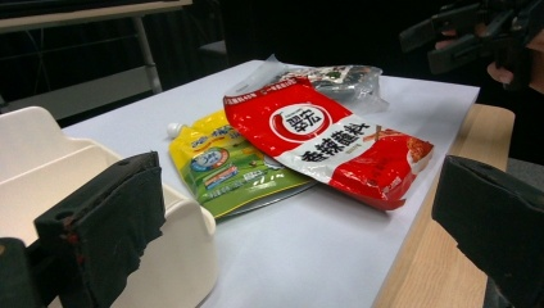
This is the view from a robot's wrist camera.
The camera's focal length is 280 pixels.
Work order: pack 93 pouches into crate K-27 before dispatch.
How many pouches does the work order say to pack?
The work order says to pack 93 pouches.
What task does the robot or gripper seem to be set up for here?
Picking up packages, perhaps into a bin
Estimate depth: the yellow-green spouted pouch at (225, 167). Use millimeters.
276 mm
Where along the depth axis is pixel (485, 270), counting from the camera in millimeters?
73 mm
how far away is the red seasoning packet at (334, 140) from the camera in this shot
Use millimeters.
308 mm
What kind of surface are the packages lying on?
They are lying on a plain white tabletop or sheet with wood-coloured material at its edge.
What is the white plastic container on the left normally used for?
It is normally used for holding or storing items.
